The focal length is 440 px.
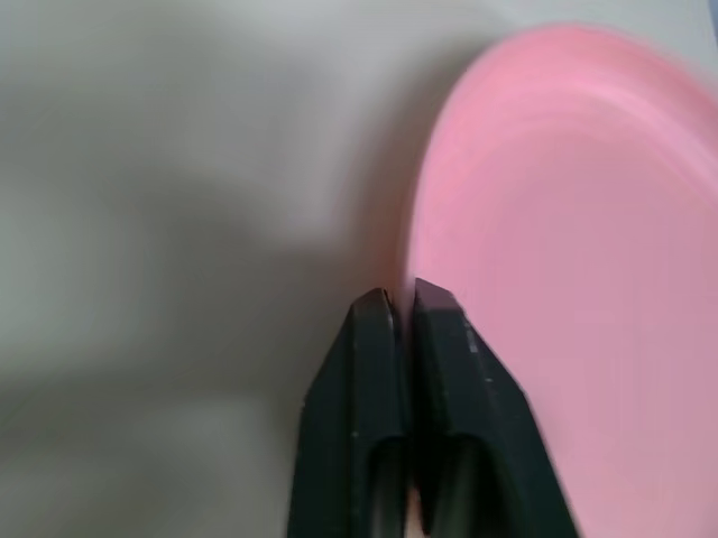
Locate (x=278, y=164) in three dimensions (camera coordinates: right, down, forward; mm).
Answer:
(-18, -26, 108)

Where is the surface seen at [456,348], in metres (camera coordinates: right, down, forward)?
(0.016, 0.012, 0.069)

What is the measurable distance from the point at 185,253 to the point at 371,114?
66mm

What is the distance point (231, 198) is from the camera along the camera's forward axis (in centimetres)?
10.0

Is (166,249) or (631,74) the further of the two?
(631,74)

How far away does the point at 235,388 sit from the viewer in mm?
89

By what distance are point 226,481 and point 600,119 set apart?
0.17 meters

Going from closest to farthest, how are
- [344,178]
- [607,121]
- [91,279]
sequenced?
[91,279] < [344,178] < [607,121]

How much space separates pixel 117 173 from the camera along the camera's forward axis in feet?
0.30

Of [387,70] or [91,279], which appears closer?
[91,279]

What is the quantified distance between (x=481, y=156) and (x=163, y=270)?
0.294 ft

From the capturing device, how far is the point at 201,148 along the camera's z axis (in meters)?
0.10

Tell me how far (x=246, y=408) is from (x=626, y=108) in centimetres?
17.5

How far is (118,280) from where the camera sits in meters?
0.09

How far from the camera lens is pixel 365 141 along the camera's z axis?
0.398 ft

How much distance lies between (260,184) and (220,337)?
3.7cm

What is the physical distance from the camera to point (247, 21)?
4.53 inches

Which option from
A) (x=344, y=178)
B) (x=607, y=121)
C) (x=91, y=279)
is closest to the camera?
(x=91, y=279)

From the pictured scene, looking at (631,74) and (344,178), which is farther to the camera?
(631,74)

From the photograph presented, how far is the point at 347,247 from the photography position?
0.11 m

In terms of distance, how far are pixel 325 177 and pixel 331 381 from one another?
61 mm

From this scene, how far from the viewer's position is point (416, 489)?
6.9cm

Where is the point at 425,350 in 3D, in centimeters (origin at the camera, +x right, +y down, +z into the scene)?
(1.2, 1.3, 7.0)
